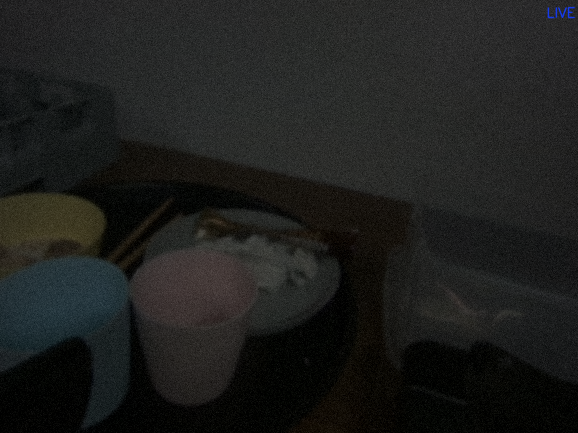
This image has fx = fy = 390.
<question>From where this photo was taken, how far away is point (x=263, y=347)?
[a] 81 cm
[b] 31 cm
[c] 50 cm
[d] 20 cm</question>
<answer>[b] 31 cm</answer>
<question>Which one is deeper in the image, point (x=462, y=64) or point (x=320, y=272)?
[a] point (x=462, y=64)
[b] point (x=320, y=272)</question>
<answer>[a] point (x=462, y=64)</answer>
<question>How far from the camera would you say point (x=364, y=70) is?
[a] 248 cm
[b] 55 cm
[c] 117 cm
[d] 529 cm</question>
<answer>[b] 55 cm</answer>
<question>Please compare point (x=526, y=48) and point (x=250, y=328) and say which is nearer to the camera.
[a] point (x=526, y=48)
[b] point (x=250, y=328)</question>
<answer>[b] point (x=250, y=328)</answer>
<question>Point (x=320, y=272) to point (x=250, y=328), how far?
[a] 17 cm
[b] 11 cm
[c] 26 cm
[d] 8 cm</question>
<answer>[b] 11 cm</answer>
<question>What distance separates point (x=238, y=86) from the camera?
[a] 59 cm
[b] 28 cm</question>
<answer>[a] 59 cm</answer>
